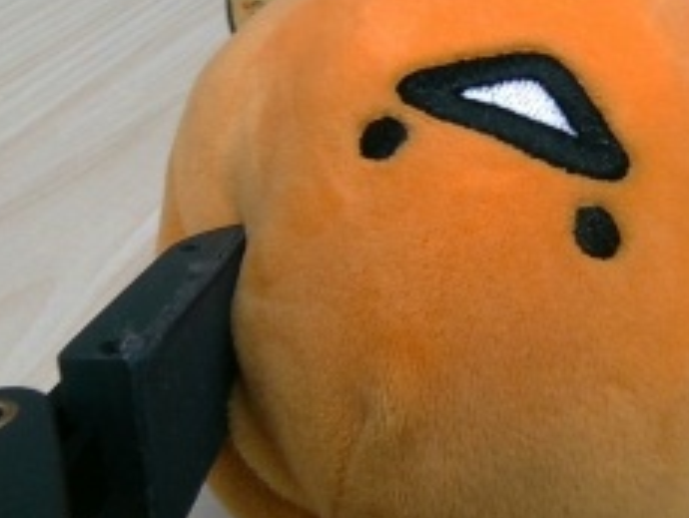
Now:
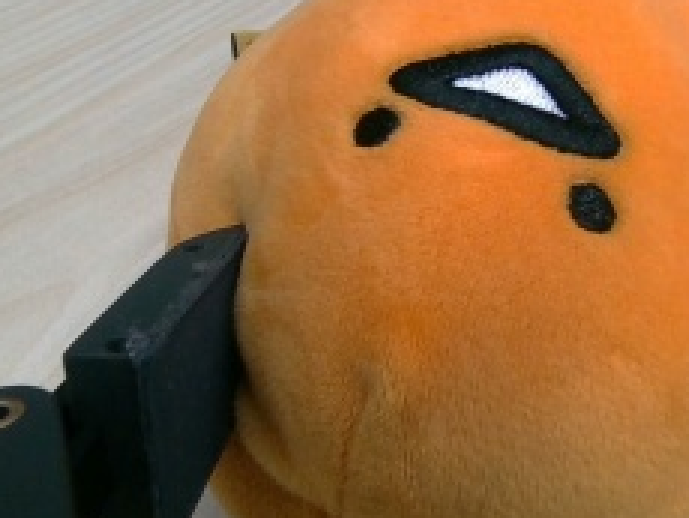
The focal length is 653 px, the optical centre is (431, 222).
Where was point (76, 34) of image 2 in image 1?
[43, 41]
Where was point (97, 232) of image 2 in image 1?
[73, 229]
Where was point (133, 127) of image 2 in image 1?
[103, 126]
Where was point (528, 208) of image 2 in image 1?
moved
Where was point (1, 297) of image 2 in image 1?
out of view
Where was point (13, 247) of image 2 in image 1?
out of view
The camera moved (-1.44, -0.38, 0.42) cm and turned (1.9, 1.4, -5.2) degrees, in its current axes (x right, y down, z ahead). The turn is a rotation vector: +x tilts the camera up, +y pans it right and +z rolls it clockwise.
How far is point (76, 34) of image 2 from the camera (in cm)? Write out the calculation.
Same point in image 1: (43, 41)
Lens distortion: small
With the camera's turn undone = (43, 41) rotated by (-1.9, -1.4, 5.2) degrees = (42, 26)
Parallax in x = 42 − 76 = -34 px
Pixels from centre = 42 − 431 = -389 px
Depth = (focal length × move right − pixels from centre × move ahead) / parallax = (653 × (-1.44) − (-389) × 0.42) / (-34) = (-940.32 − (-163.38)) / (-34) = -776.94 / (-34) = 22.9 cm
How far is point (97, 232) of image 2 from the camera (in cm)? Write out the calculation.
Same point in image 1: (73, 229)
Lens distortion: small
With the camera's turn undone = (73, 229) rotated by (-1.9, -1.4, 5.2) degrees = (52, 217)
Parallax in x = 52 − 97 = -45 px
Pixels from centre = 52 − 431 = -379 px
Depth = (focal length × move right − pixels from centre × move ahead) / parallax = (653 × (-1.44) − (-379) × 0.42) / (-45) = (-940.32 − (-159.18)) / (-45) = -781.14 / (-45) = 17.4 cm
